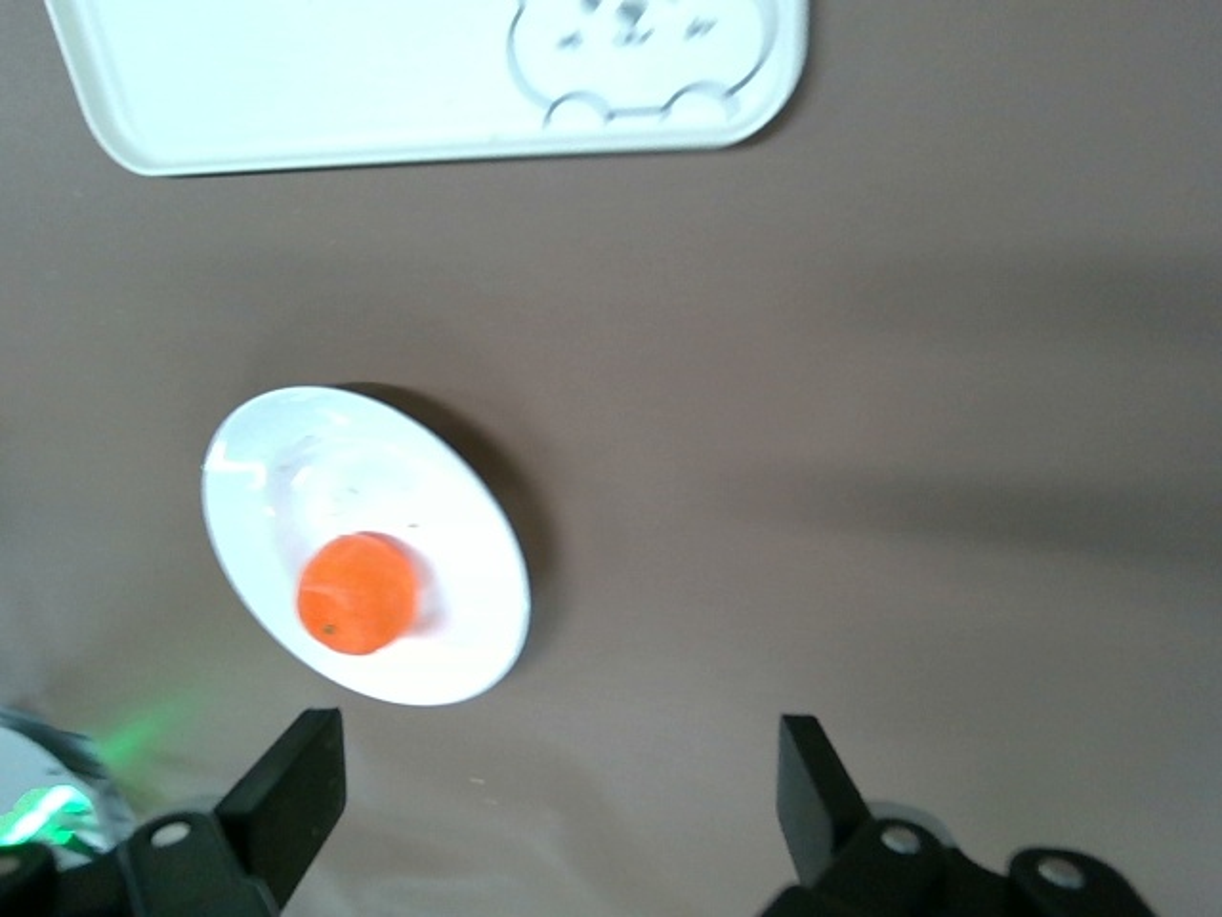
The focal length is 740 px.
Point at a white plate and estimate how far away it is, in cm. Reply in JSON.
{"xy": [308, 467], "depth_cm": 45.5}
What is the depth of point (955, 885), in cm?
10.0
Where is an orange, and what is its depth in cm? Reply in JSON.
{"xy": [358, 587], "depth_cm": 43.3}
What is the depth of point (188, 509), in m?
0.525
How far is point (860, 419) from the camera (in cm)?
34.9
